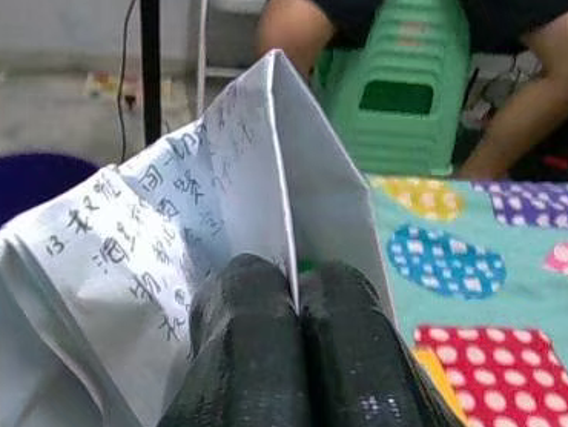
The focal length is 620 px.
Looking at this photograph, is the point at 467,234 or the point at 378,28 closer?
the point at 467,234

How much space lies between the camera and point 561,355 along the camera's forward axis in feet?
2.212

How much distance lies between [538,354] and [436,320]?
0.350 ft

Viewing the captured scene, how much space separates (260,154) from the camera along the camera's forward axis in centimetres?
11.1

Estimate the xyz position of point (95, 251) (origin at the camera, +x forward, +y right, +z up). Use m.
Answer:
(0.111, -0.034, -0.007)

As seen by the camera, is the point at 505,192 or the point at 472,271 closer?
the point at 472,271

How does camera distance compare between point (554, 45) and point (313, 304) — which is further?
point (554, 45)

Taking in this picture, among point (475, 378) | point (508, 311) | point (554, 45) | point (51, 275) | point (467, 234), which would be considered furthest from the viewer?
point (554, 45)

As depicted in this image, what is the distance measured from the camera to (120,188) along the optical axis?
124 mm

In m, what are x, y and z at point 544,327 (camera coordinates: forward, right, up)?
(0.707, 0.284, -0.127)

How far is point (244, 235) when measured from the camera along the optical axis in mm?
116

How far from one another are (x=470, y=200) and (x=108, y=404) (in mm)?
849

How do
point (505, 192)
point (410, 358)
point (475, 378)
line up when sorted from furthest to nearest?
point (505, 192), point (475, 378), point (410, 358)

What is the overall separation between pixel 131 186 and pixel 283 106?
34 millimetres

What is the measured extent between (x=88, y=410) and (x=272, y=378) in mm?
65

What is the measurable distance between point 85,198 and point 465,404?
0.559 meters

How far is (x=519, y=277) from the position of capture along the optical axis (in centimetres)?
77.6

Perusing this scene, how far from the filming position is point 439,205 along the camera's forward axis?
0.885 metres

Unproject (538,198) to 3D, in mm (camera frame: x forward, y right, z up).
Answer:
(929, 359, 19)

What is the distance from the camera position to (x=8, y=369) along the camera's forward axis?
10.9 cm

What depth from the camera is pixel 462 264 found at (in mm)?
781

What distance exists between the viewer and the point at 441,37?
1.357 meters

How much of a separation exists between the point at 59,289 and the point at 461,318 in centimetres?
64.8
